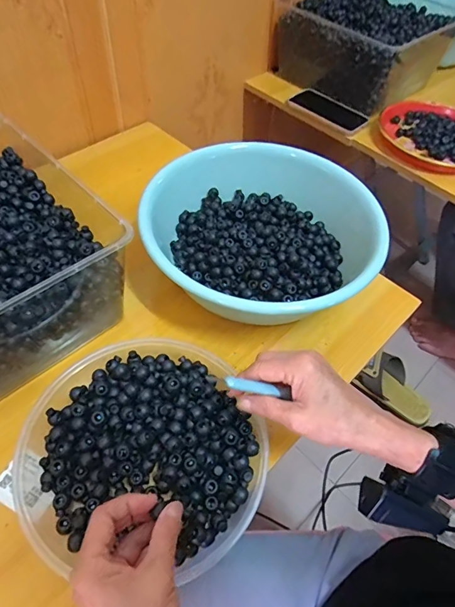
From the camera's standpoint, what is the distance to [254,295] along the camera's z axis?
500 mm

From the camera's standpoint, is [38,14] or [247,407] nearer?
[247,407]

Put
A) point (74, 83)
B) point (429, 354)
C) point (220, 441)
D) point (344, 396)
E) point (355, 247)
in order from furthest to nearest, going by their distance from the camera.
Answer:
point (429, 354) > point (74, 83) > point (355, 247) > point (220, 441) > point (344, 396)

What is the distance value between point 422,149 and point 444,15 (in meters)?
0.284

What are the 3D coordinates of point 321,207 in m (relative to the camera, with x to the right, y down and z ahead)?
(0.137, -0.140, 0.596)

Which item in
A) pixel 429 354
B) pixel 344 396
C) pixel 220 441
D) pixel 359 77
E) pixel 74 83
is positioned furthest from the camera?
pixel 429 354

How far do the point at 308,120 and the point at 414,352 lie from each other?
63.5cm

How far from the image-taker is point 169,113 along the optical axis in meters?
0.820

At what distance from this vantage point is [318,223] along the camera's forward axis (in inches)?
23.55

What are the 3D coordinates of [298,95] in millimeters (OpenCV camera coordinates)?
(146, -431, 844)

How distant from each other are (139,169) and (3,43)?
253mm

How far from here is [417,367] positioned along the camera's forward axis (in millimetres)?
1028

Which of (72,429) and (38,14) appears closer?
(72,429)

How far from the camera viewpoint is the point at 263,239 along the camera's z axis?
0.541m

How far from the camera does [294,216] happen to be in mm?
590

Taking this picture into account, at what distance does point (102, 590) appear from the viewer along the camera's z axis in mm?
260

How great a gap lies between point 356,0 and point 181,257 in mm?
717

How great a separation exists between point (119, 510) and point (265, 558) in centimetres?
22.2

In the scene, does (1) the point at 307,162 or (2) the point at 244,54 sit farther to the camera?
(2) the point at 244,54

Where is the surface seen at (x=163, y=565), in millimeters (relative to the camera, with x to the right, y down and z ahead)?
(-43, 174, 271)

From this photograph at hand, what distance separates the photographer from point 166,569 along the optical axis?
0.886 ft

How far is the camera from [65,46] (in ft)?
1.989

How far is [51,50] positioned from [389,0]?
2.378ft
